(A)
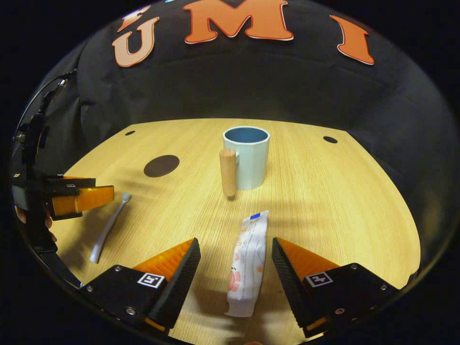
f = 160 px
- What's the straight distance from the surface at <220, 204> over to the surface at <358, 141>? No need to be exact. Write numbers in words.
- twenty-seven inches
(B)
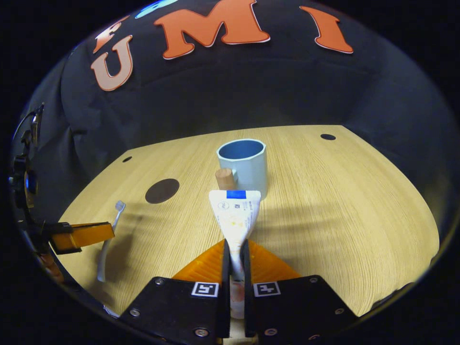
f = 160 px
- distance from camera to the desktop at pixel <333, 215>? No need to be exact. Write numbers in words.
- seven inches
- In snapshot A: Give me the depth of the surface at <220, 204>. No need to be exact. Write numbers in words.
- nine inches
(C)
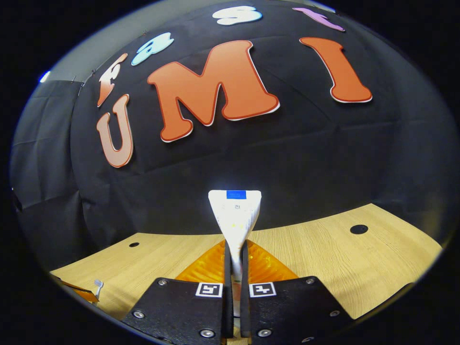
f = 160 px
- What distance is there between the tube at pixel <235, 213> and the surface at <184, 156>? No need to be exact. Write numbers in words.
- fourteen inches
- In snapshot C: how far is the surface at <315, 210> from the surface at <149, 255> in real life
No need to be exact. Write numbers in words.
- twenty-three inches
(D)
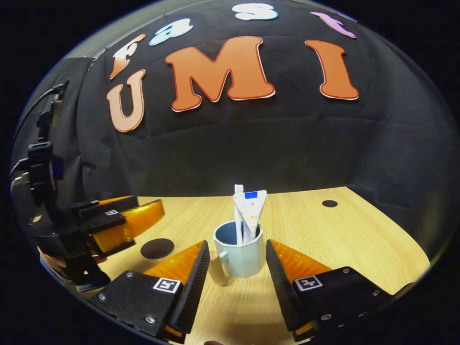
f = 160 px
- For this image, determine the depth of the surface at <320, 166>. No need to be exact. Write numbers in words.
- nineteen inches
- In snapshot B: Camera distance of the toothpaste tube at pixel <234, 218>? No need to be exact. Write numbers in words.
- five inches
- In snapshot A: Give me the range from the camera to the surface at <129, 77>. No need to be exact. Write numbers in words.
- eighteen inches
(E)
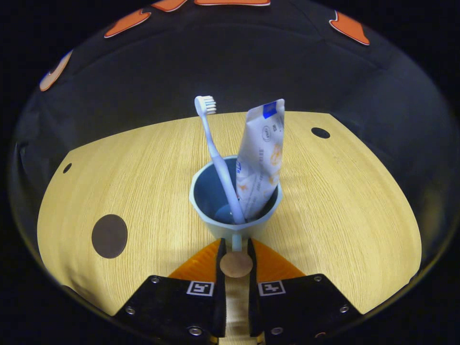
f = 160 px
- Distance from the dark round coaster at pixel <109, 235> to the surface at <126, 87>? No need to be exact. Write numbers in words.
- sixteen inches
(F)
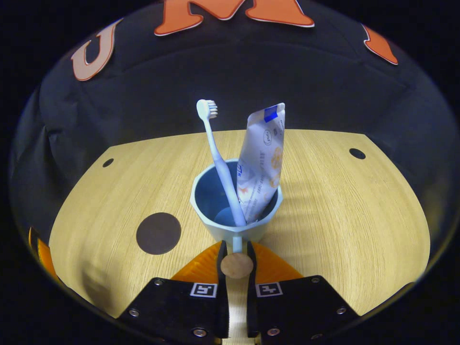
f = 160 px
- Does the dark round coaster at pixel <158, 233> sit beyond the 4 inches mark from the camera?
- yep
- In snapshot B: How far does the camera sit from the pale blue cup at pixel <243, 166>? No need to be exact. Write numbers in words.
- eight inches
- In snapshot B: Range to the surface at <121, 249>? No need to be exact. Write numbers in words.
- eight inches
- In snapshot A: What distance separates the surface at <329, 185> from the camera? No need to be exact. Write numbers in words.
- ten inches
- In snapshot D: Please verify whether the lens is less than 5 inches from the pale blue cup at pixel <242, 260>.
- nope
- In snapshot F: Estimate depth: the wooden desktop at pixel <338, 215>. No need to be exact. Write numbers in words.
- eight inches
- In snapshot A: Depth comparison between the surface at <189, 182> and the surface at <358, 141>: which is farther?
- the surface at <358, 141>
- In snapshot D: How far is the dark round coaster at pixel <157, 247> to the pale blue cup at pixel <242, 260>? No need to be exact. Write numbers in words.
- nine inches
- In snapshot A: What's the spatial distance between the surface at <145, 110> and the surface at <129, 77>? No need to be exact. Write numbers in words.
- nine inches
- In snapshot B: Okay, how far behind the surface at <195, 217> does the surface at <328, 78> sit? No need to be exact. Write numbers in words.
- four inches
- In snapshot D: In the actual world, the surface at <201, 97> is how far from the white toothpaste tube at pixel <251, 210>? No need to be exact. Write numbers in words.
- eighteen inches
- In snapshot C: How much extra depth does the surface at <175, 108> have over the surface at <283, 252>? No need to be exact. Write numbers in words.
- three inches
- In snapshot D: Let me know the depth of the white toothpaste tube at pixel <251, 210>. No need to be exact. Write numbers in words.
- eight inches
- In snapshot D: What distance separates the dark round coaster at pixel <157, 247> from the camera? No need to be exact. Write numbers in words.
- twelve inches
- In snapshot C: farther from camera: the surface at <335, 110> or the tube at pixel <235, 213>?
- the surface at <335, 110>
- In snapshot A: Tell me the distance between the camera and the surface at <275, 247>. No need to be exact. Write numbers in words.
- five inches
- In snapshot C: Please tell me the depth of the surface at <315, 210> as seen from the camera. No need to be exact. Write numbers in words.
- sixteen inches
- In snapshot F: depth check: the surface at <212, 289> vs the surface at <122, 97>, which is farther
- the surface at <122, 97>
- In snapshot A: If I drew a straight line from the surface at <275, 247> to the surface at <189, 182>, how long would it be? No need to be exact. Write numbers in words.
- eight inches
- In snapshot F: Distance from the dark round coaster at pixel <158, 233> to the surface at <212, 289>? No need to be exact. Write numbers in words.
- seven inches
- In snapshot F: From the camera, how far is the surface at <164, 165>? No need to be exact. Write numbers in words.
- fourteen inches
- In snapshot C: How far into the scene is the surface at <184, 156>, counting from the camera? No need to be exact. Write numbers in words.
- seventeen inches
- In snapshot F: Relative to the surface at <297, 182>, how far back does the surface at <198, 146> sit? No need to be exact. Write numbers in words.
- five inches
